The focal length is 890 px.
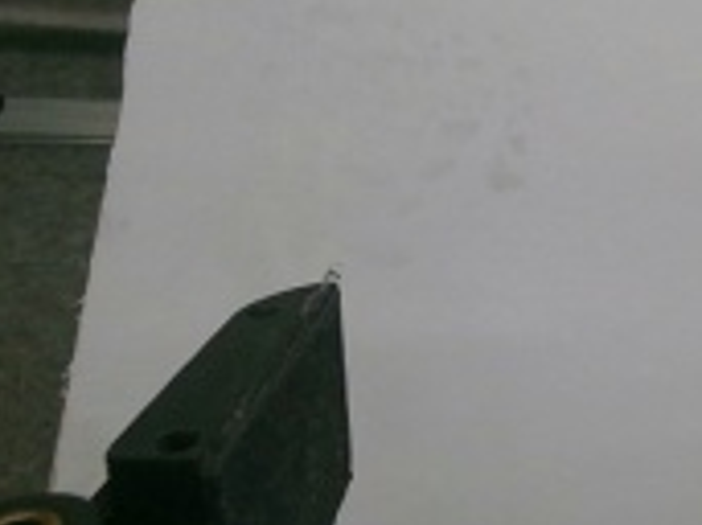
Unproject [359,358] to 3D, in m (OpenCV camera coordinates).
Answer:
(0.003, 0.025, 0.235)

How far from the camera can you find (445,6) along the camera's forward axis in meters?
0.376

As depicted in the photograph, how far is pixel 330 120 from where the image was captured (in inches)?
12.24

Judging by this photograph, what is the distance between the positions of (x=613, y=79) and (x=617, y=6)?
0.066m

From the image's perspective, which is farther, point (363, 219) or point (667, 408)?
point (363, 219)

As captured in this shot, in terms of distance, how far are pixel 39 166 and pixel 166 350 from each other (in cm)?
106.3

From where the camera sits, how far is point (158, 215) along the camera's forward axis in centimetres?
27.2

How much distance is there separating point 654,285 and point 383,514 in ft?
0.375

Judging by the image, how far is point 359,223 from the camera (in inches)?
10.77

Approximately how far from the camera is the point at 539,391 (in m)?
0.229

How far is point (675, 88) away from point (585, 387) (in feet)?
0.554

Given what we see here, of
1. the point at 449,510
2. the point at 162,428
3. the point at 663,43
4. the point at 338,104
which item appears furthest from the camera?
the point at 663,43

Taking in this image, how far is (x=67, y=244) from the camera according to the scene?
3.719ft

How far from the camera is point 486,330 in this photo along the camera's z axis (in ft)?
0.799

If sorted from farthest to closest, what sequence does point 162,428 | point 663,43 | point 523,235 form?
1. point 663,43
2. point 523,235
3. point 162,428

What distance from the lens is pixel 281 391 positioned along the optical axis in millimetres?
82

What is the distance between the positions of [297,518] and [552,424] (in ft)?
0.480

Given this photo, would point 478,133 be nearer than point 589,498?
No

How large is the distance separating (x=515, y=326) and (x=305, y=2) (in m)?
0.185

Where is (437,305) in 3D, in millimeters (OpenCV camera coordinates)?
(25, 12, 250)

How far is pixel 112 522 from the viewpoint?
0.236 ft

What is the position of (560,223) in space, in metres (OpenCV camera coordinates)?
(0.067, -0.013, 0.278)

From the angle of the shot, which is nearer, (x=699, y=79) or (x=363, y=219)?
(x=363, y=219)
